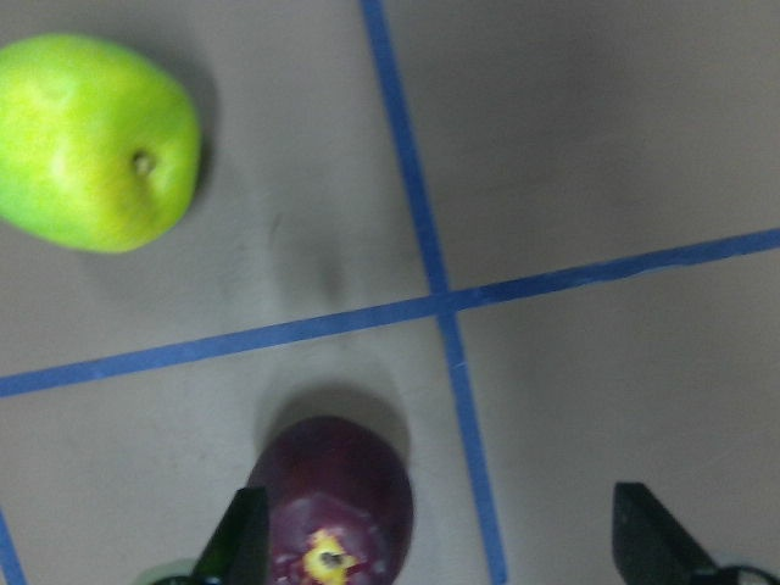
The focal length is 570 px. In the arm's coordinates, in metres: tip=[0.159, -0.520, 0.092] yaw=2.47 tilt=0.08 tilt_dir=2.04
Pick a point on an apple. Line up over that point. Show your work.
Apple: at (101, 128)
Spot straight below the gripper: (407, 389)
Offset right in the image ≈ -0.105 m
Offset up in the image ≈ 0.109 m
Image right, in the arm's axes = (cos(yaw), sin(yaw)) = (cos(2.47), sin(2.47)) = (-0.783, 0.622)
Image up, in the arm's axes = (-sin(yaw), cos(yaw)) = (-0.622, -0.783)
Move = offset right × image right + offset up × image up = -0.105 × (-0.783, 0.622) + 0.109 × (-0.622, -0.783) = (0.014, -0.151) m
Goal = tip + move = (0.159, -0.520) + (0.014, -0.151) = (0.173, -0.671) m
Length of the move = √(0.014² + (-0.151)²) = 0.152 m
Lined up before the move (within 0.02 m)? 0.152 ≥ 0.02, so no
